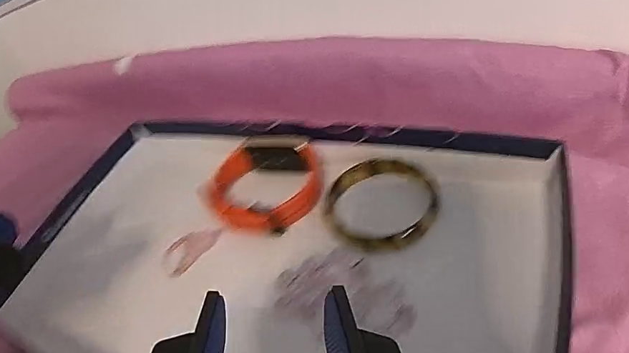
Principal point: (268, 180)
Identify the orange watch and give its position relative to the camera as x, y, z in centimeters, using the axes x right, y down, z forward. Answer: (-0.5, -2.6, 27.1)
